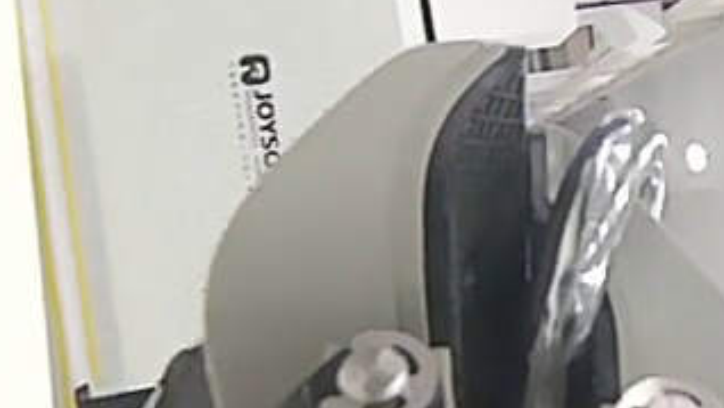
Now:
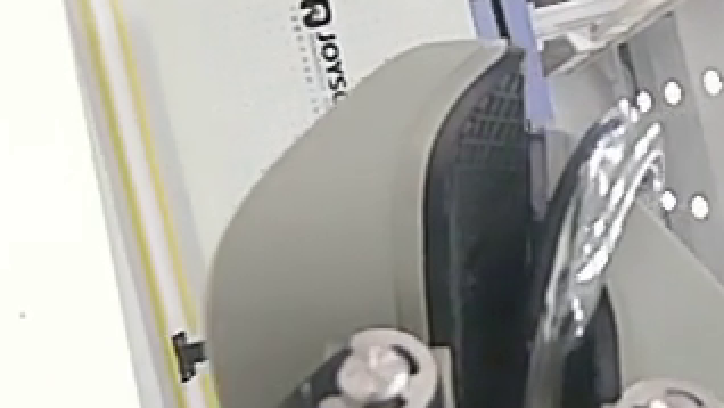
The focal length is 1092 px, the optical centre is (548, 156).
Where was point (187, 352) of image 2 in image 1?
[91, 405]
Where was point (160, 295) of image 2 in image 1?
[68, 346]
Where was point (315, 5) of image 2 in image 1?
[254, 63]
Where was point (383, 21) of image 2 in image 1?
[322, 84]
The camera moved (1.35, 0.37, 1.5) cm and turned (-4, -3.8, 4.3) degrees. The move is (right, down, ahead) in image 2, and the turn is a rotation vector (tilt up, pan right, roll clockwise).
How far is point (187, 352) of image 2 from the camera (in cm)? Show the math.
Match in image 1: (91, 405)
Lens distortion: small
With the camera's turn undone = (91, 405) rotated by (4, 3.8, -4.3) degrees = (196, 350)
Disparity in x = 196 - 187 = 9 px, too small to triangulate
Estimated depth: about 307.4 cm
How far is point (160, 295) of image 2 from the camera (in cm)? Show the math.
Match in image 1: (68, 346)
Lens distortion: small
With the camera's turn undone = (68, 346) rotated by (4, 3.8, -4.3) degrees = (169, 296)
Disparity in x = 169 - 160 = 9 px, too small to triangulate
Estimated depth: about 308.6 cm
